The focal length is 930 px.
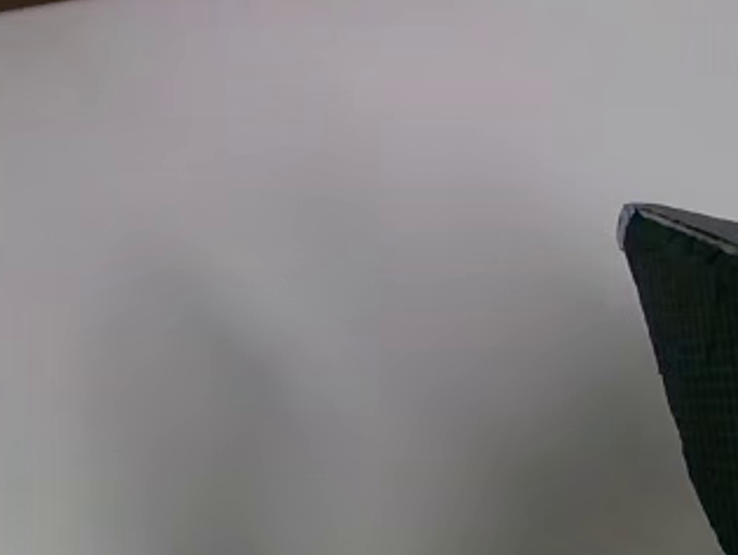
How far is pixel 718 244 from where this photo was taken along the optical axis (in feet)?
0.297

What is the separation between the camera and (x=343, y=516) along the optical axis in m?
0.165

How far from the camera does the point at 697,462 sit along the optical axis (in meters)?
0.095

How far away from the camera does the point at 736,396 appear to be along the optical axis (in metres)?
0.088

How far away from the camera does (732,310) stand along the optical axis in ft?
0.288

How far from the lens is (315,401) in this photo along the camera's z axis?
173 millimetres

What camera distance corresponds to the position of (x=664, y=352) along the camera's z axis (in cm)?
10.1

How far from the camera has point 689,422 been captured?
9.6 cm
